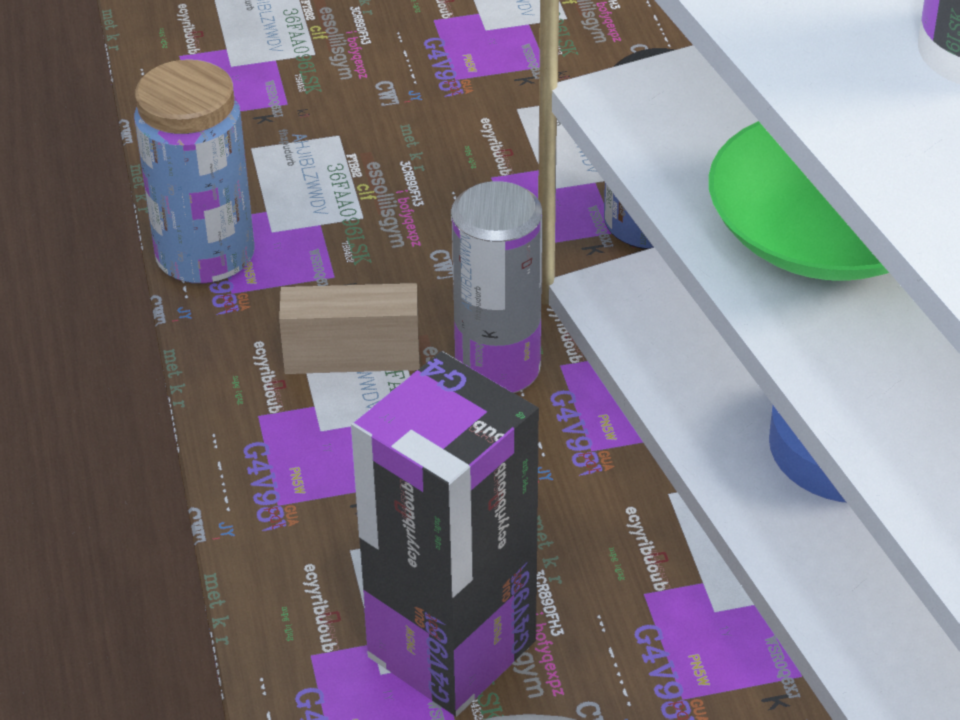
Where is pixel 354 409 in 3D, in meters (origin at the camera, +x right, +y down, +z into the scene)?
(-0.077, 0.030, 1.357)

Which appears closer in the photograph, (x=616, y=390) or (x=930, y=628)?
(x=930, y=628)

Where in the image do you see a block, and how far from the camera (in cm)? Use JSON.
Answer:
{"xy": [349, 328], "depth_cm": 135.4}

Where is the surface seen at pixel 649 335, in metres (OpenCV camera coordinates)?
(0.106, -0.015, 1.378)

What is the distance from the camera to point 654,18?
1.650 m

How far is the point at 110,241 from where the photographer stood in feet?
8.552

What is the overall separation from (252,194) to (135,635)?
0.795 metres

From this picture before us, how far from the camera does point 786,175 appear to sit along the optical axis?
1231mm

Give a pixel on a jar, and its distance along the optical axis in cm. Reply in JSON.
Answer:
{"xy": [194, 171], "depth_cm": 136.9}

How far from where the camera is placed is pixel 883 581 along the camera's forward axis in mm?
1232

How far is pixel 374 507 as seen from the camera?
44.08 inches

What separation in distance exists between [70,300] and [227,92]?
1.218 metres

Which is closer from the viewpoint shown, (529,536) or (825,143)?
(825,143)

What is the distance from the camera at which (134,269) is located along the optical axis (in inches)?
101.19

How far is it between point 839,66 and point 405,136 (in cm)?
54.1

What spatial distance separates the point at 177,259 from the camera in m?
1.423

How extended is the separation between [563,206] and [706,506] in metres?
0.299

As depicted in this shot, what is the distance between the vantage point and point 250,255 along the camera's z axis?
4.748 feet

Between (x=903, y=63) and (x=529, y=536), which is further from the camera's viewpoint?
(x=529, y=536)
